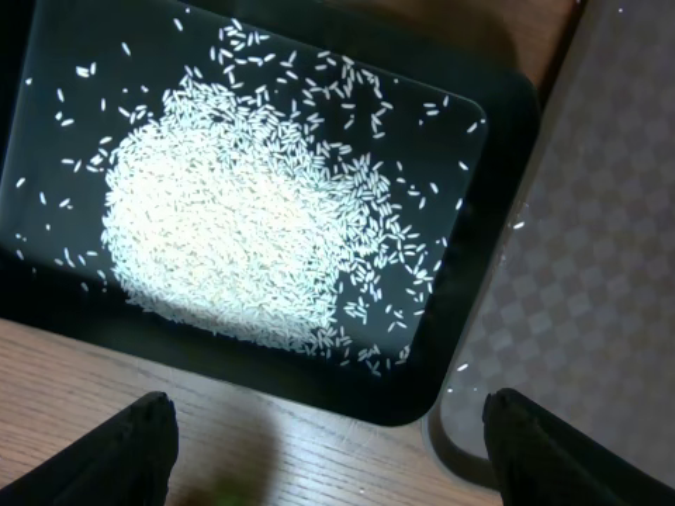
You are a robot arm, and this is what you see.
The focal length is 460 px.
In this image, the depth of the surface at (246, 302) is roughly 26.1 cm.
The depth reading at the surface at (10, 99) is 23.7 cm.
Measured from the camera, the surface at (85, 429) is 27.7 cm away.
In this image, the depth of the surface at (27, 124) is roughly 24.3 cm.
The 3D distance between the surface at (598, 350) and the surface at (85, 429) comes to 31.9 cm.
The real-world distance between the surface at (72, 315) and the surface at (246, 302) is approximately 9.4 cm.
